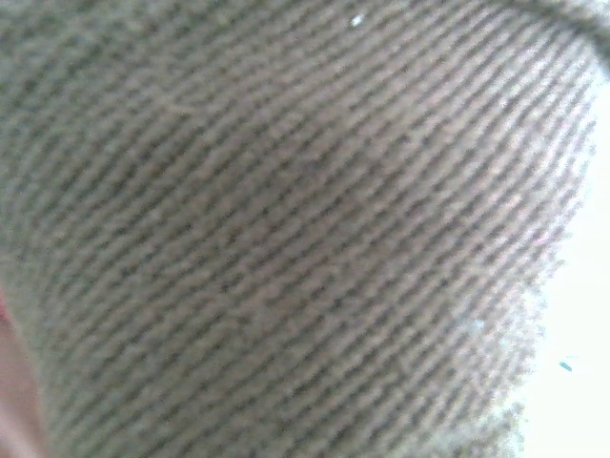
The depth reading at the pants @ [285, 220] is 5.7 cm.
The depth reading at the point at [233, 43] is 5.8 cm.
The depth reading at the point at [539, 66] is 6.4 cm.
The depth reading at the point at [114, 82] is 5.5 cm.
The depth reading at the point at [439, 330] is 5.9 cm.
